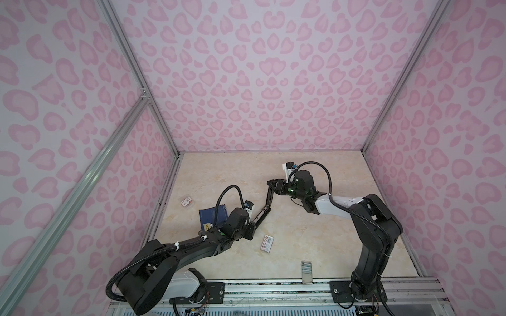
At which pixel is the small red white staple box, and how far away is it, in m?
(187, 201), 0.972 m
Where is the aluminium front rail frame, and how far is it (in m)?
(252, 298), 0.738 m
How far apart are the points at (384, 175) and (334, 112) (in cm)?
45.0
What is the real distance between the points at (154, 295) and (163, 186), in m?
0.789
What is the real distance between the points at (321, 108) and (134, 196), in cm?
100.7
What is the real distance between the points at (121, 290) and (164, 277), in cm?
10.3
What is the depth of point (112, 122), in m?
0.756
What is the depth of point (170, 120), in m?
1.082
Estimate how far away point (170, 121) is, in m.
1.087
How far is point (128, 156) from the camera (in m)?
0.843
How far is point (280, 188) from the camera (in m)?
0.821
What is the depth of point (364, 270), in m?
0.618
